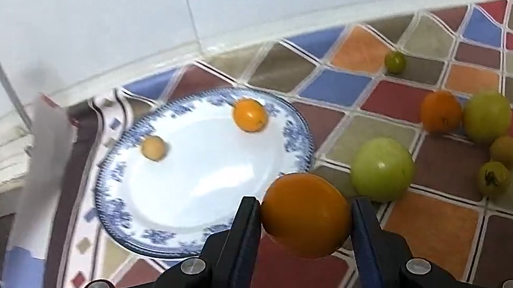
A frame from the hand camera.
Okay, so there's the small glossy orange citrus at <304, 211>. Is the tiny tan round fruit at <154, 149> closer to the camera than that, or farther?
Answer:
farther
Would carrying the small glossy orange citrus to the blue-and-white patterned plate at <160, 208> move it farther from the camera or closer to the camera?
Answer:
farther
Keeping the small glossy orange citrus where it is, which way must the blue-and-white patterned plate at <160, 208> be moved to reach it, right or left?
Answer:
right
